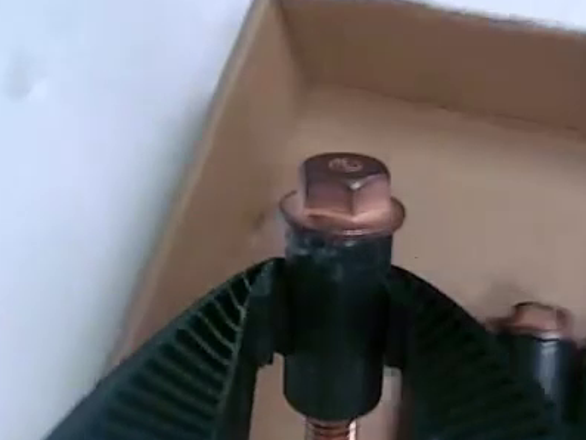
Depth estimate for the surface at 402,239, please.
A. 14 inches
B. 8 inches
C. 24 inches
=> B
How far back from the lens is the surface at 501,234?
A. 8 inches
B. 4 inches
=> A
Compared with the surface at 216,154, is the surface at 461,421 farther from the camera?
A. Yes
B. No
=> B
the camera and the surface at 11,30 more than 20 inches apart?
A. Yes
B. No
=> B
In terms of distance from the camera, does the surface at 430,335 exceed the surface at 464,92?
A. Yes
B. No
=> B
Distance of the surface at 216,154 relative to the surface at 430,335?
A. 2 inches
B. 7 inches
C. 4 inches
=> C
